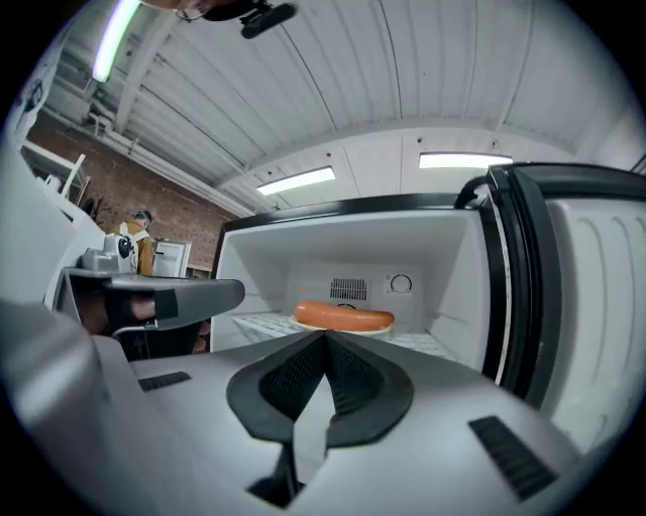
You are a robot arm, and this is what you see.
> Find the distance between the spot at (224,211) and the spot at (336,125).
A: 8.5 feet
B: 12.8 feet
C: 5.6 feet
D: 19.2 feet
A
> For my depth test, please say which of the spot at (196,239) and the spot at (423,272) is the farther object.
A: the spot at (423,272)
B: the spot at (196,239)
B
> Hey, which is nearer the camera, the spot at (336,125) or the spot at (294,270)?
A: the spot at (294,270)
B: the spot at (336,125)
A
> In this image, which is closer: the spot at (224,211) or the spot at (205,200)?
A: the spot at (205,200)
B: the spot at (224,211)
A
> What's the camera's distance to the spot at (188,266)?
A: 30.2 feet
B: 6.6 feet
C: 11.0 feet
D: 18.2 feet
B
